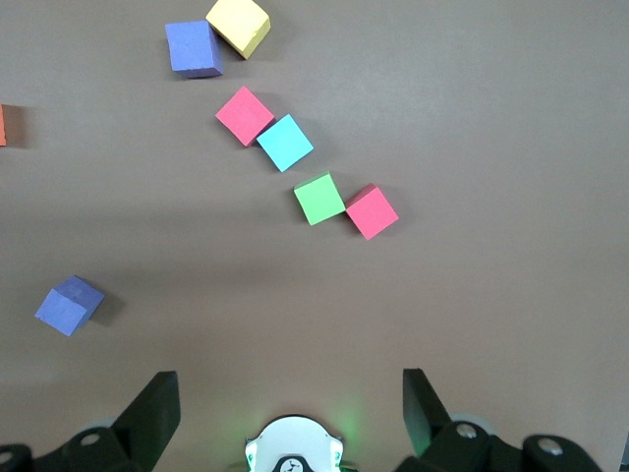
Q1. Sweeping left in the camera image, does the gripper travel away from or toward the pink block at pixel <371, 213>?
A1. away from

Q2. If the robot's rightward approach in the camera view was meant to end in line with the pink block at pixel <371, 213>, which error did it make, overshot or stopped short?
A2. stopped short

